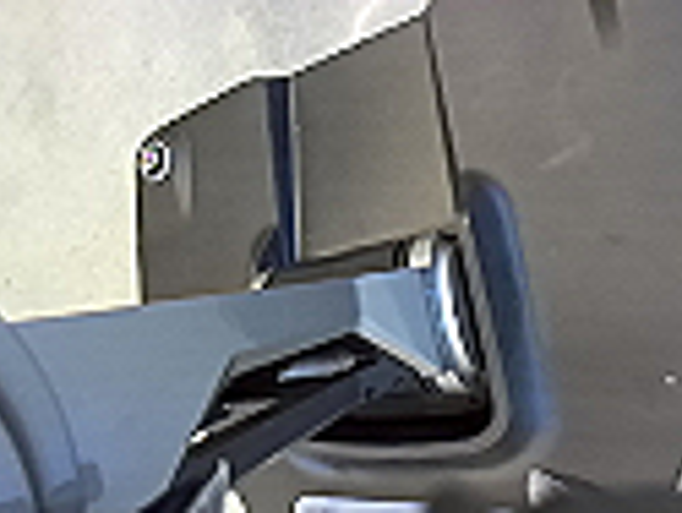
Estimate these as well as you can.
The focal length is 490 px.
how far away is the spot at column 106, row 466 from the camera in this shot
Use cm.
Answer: Approx. 13.4 cm
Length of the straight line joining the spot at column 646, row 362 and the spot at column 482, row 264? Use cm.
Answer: Approx. 12.6 cm
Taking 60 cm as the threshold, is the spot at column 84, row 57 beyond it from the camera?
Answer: Yes
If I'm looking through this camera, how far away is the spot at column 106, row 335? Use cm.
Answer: Approx. 14.5 cm
